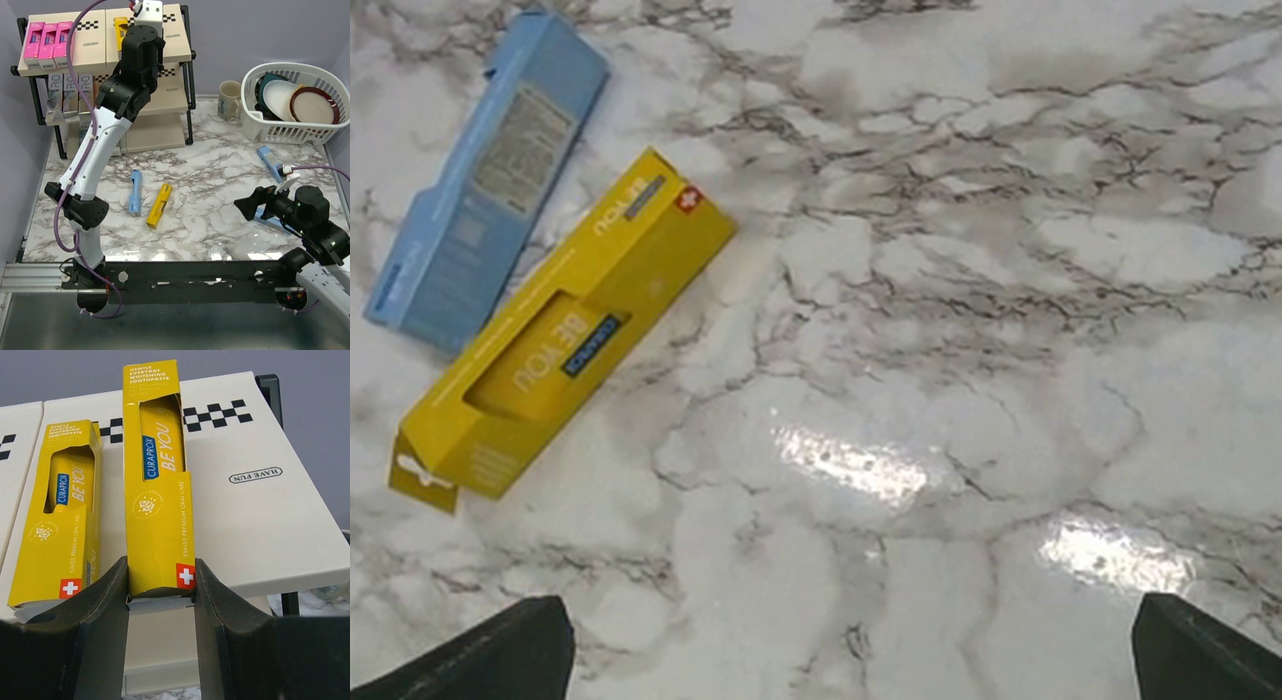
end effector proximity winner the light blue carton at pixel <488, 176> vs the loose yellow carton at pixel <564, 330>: the loose yellow carton
